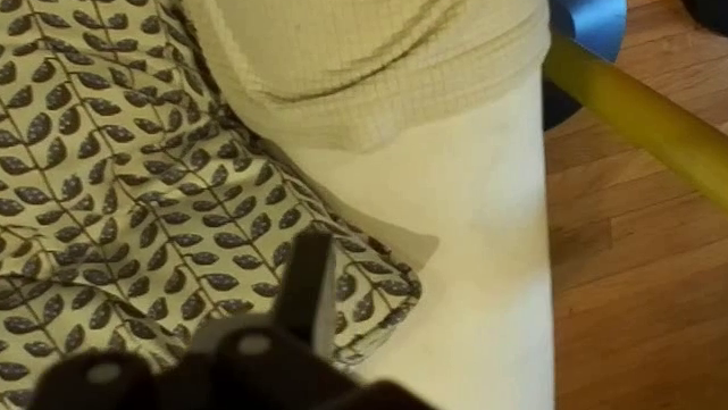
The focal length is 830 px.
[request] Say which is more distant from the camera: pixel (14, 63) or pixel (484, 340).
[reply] It's pixel (484, 340).
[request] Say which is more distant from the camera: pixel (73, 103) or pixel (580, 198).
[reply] It's pixel (580, 198).
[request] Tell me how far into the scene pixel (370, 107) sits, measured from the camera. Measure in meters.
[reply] The camera is 0.52 meters from pixel (370, 107).
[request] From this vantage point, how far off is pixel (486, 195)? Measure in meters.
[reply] It's 0.58 meters away.
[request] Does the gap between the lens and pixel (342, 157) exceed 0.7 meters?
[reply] Nope
